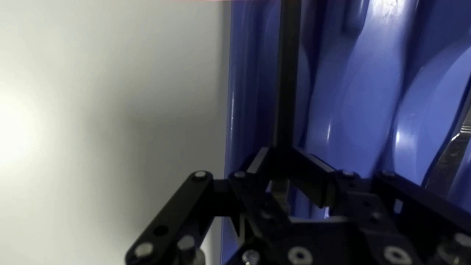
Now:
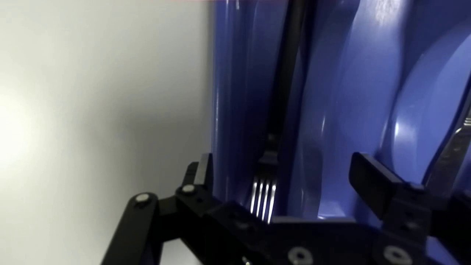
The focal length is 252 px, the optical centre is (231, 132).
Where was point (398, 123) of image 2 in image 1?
[399, 130]
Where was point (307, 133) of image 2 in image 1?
[313, 139]
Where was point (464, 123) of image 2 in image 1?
[461, 131]
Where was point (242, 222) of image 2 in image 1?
on the gripper
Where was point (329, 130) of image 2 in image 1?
[335, 136]
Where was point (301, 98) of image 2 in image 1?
[309, 106]
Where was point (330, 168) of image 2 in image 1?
hidden
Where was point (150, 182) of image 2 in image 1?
[165, 184]
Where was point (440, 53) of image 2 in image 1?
[438, 66]
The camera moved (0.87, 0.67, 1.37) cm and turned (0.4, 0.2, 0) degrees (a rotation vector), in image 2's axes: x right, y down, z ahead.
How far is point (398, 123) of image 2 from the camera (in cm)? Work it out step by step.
Match in image 1: (399, 130)
Lens distortion: small
With the camera's turn undone = (399, 130) rotated by (-0.4, -0.2, 0) degrees = (398, 132)
Disparity in y = 132 - 123 = 9 px, too small to triangulate
Depth ≈ 19.1 cm
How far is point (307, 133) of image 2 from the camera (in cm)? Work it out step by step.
Match in image 1: (313, 139)
Lens distortion: small
With the camera's turn undone = (313, 139) rotated by (-0.4, -0.2, 0) degrees = (312, 141)
Disparity in y = 141 - 133 = 8 px, too small to triangulate
Depth ≈ 19.7 cm
